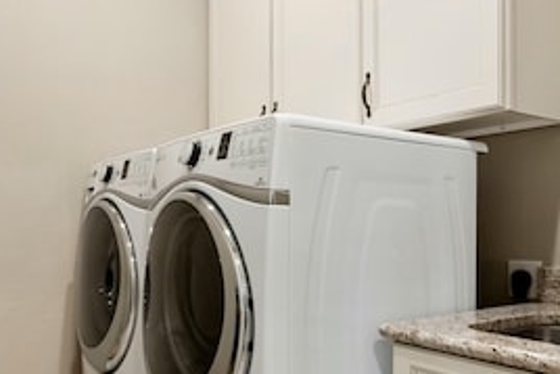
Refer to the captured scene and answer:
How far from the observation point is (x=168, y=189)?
158cm

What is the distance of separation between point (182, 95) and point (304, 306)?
5.50 feet

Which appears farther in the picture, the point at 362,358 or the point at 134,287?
the point at 134,287

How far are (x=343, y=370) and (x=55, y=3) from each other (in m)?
1.89

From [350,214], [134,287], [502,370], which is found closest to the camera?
[502,370]

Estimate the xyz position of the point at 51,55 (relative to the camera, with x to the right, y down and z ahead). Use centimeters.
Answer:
(-86, -50, 246)

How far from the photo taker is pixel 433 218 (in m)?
1.52

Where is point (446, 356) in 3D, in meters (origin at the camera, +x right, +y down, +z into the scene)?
(0.34, 0.35, 1.18)

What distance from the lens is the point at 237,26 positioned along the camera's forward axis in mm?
2608

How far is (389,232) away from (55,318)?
1540mm

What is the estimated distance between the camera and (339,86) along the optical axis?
2.03 meters

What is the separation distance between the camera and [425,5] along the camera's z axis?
172 centimetres

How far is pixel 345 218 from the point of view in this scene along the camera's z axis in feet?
4.40

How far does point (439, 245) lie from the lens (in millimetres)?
1527

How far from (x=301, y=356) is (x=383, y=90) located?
0.93 meters

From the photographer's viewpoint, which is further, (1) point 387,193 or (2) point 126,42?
(2) point 126,42

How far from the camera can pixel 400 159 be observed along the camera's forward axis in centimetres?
146

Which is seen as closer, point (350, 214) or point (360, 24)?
point (350, 214)

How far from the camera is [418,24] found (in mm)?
1741

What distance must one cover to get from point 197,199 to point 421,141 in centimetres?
57

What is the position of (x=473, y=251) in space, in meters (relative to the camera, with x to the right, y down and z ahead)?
(0.53, 0.18, 1.60)

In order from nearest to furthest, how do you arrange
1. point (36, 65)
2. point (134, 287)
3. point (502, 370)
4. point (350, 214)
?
point (502, 370)
point (350, 214)
point (134, 287)
point (36, 65)

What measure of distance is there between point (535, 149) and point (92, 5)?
1808 mm
